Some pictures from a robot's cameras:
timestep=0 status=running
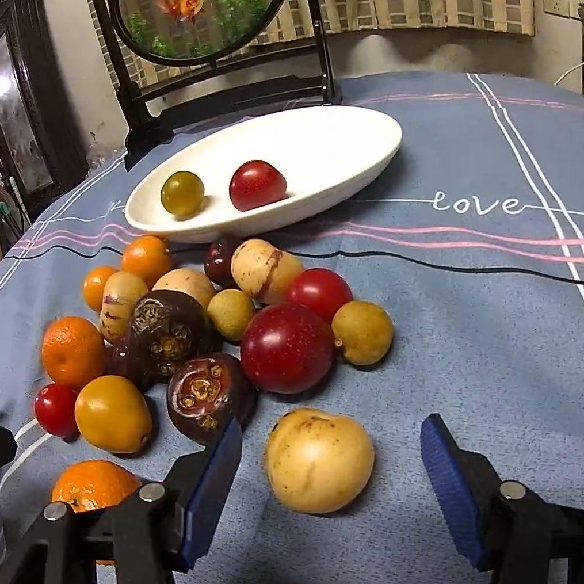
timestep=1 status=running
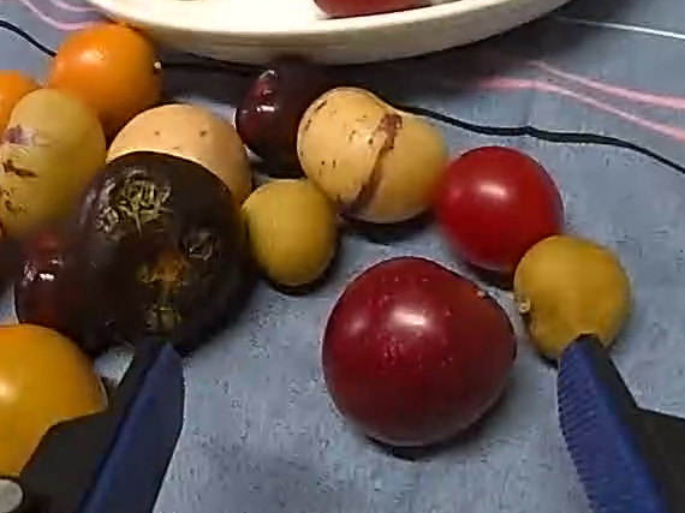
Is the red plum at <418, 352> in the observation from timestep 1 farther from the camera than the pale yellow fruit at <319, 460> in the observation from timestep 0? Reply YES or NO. YES.
